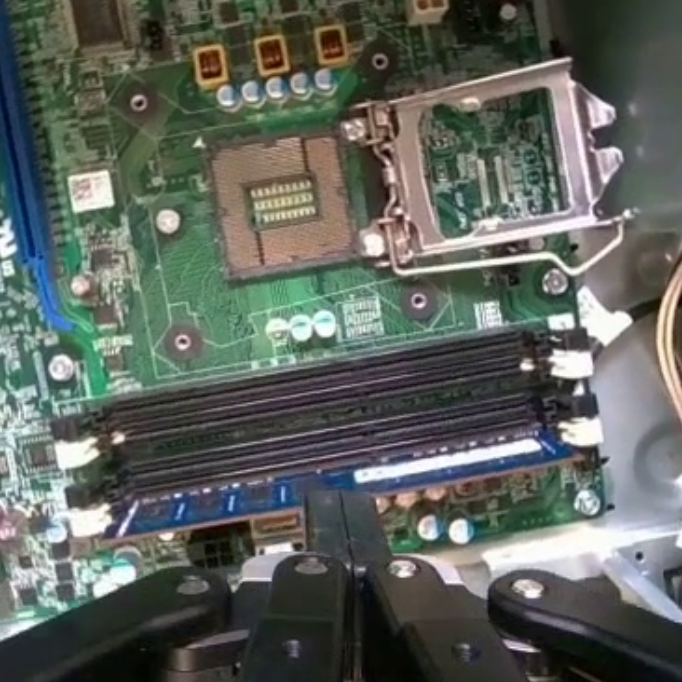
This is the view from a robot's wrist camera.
[request] After the ram seen at column 436, row 472 and the bare CPU socket seen at column 278, row 205 trade places, the ram seen at column 436, row 472 ends up on which side of where it started in the image, right or left?
[reply] left
[request] If you scanned the image starting at its right edge, which would you reach last, the bare CPU socket seen at column 278, row 205 or the ram seen at column 436, row 472?
[reply] the bare CPU socket
